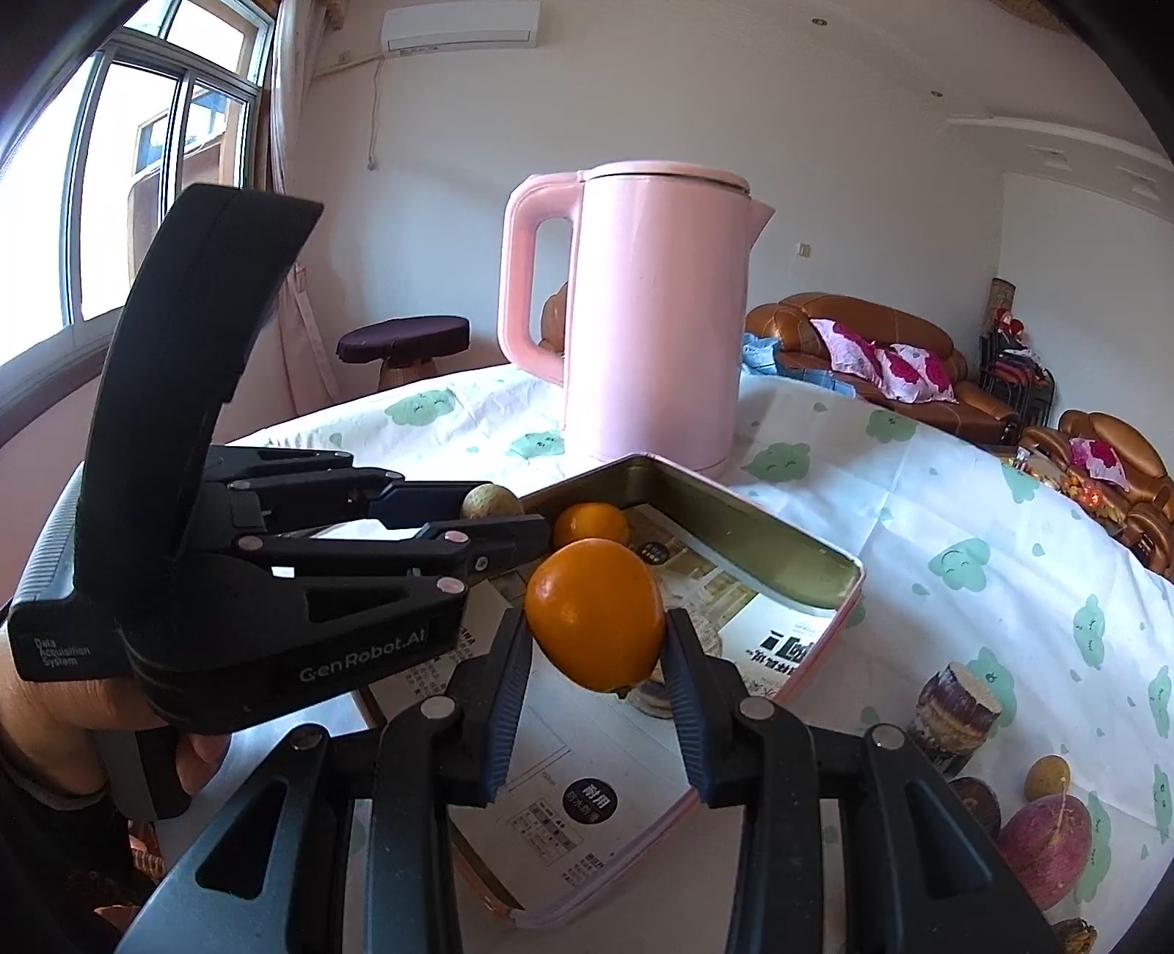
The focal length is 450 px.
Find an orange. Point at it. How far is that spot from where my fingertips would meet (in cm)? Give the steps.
Where the fingertips would meet: pixel (596, 629), depth ≈ 12.9 cm
Orange: pixel (593, 601), depth ≈ 10.4 cm
Forward = object depth - fingertip depth = 10.4 - 12.9 = -2.5 cm
Right of the fingertips ≈ -0.1 cm
Down from the fingertips ≈ -1.4 cm
Distance = √(forward² + right² + down²) = √((-2.5)² + (-0.1)² + (-1.4)²) = 2.9 cm
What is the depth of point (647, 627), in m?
0.10
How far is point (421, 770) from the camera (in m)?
0.06
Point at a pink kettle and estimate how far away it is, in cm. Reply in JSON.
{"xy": [662, 236], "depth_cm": 23.8}
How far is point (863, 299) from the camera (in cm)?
247.9
